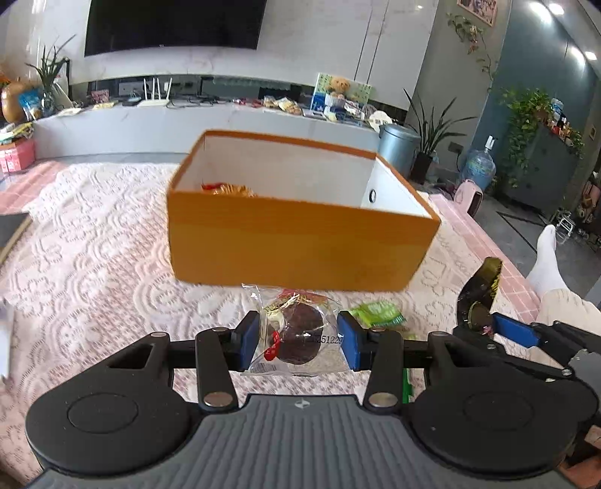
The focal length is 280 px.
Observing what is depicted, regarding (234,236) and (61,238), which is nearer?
(234,236)

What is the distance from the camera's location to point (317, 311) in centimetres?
14.0

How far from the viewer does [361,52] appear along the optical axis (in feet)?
5.043

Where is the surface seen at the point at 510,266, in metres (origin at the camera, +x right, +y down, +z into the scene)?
(0.466, 0.032, 0.505)

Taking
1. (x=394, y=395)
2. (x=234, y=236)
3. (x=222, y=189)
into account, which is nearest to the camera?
(x=394, y=395)

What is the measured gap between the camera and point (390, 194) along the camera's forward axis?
416 millimetres

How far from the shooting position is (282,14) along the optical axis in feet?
4.251

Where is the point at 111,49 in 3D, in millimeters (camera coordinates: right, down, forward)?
(-1217, -1289, 1109)

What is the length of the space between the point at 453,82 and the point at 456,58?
22.4 cm

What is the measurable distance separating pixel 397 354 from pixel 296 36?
6.380 feet

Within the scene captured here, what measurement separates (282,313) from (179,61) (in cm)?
193.7

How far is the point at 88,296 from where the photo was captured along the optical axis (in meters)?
0.248

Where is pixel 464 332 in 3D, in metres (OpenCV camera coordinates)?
(0.132, 0.066, 0.195)

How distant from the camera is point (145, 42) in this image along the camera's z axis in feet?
3.823

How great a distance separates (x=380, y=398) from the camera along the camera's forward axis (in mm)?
61

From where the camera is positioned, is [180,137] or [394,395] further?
[180,137]

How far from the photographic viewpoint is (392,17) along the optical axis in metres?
1.367

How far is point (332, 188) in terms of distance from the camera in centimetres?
48.5

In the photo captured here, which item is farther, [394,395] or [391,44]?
[391,44]

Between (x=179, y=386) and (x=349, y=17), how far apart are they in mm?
2064

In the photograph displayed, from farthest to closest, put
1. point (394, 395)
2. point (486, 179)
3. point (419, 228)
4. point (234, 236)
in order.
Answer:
point (486, 179) > point (419, 228) > point (234, 236) > point (394, 395)

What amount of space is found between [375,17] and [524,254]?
6.407 feet

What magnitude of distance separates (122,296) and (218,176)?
0.835 feet
